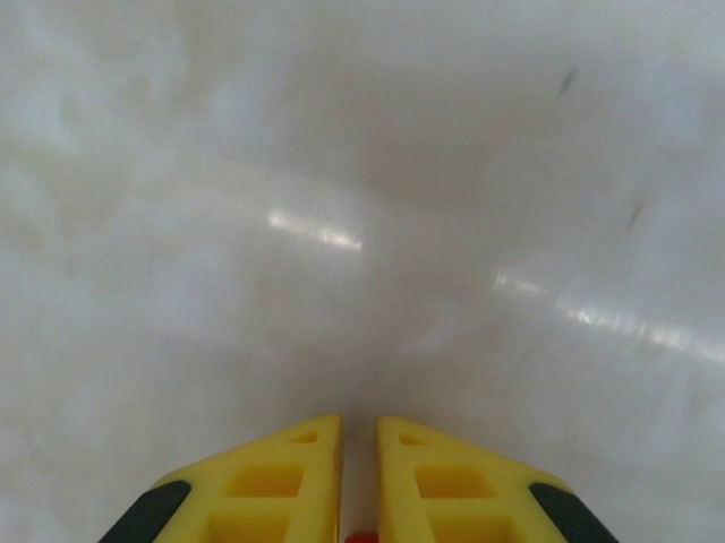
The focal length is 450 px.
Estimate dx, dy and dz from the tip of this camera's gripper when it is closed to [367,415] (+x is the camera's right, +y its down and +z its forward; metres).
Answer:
(0.002, -0.004, 0.001)

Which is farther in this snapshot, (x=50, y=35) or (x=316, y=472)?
(x=50, y=35)

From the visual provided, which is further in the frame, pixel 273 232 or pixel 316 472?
pixel 273 232

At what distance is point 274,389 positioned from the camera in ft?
0.314

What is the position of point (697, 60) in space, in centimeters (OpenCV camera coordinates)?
(5.9, -3.7, 7.6)

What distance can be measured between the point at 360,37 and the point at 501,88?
2.7 centimetres

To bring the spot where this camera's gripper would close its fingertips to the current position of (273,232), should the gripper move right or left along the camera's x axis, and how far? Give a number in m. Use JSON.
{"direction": "left", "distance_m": 0.017}

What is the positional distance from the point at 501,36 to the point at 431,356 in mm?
61

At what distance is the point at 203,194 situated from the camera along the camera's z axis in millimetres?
90

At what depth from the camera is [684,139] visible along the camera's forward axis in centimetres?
7.8

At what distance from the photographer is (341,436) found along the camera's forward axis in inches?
3.44

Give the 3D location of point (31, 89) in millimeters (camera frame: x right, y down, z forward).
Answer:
(-67, -38, 91)

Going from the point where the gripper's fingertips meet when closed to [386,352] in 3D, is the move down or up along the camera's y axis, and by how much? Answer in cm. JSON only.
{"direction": "up", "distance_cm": 1.8}

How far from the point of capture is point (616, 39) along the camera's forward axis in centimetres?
7.7

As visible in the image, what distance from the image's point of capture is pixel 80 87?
8.9 cm

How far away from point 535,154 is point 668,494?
0.074 m

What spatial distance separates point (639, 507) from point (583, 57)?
0.089 m

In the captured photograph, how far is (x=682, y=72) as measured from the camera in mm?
76

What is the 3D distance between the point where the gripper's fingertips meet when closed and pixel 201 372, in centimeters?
3.7

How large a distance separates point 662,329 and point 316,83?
81mm

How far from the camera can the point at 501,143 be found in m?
0.082

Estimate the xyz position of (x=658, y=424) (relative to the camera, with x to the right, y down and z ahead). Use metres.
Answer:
(0.060, 0.030, 0.087)

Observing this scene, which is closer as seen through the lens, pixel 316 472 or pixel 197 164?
pixel 316 472

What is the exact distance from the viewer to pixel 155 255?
9.4 centimetres

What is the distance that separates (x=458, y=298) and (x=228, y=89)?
61mm
